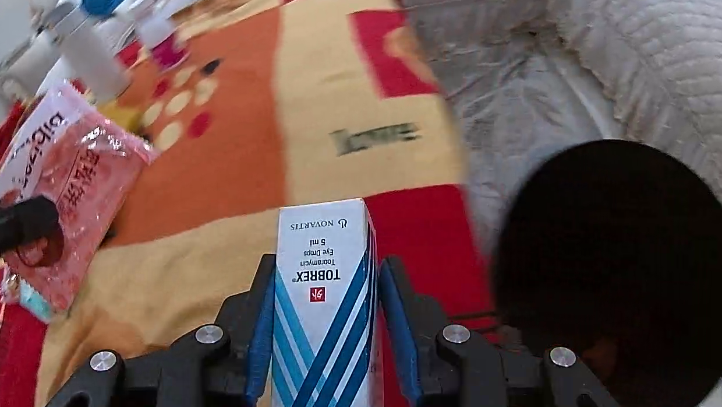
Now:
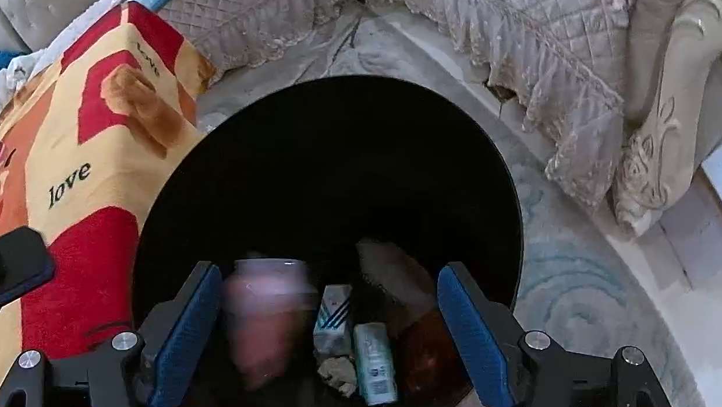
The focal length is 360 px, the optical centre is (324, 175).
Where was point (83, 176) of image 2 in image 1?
[408, 137]
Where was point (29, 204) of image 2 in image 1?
[292, 137]
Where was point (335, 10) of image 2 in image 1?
[508, 35]
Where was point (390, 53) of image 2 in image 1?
[556, 98]
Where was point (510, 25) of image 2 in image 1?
[679, 120]
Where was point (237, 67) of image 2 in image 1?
hidden
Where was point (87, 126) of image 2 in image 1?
[385, 80]
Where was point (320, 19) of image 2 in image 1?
[493, 38]
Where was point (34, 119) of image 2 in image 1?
[250, 38]
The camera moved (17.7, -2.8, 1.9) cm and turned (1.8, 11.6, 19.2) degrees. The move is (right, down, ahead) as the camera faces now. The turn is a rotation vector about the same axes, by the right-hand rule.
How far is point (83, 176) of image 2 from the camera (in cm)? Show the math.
In image 1: (408, 137)
Lens distortion: too large to triangulate
Estimated depth ≈ 22.4 cm
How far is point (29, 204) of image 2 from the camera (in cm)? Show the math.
In image 1: (292, 137)
Lens distortion: too large to triangulate
Estimated depth ≈ 24.1 cm
